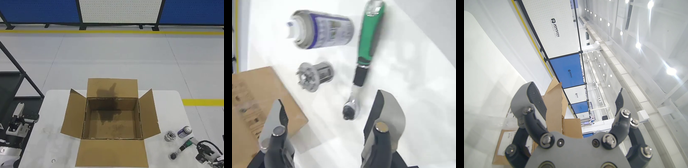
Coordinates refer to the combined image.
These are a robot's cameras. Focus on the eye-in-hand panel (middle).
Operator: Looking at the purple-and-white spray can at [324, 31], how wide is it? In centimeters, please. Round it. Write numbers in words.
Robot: four centimetres
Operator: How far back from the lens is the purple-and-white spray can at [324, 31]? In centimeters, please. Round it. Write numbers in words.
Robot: fifteen centimetres
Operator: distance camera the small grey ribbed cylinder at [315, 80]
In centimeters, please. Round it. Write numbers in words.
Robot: twenty-three centimetres
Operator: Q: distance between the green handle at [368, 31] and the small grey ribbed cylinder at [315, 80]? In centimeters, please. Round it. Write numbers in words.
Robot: twelve centimetres
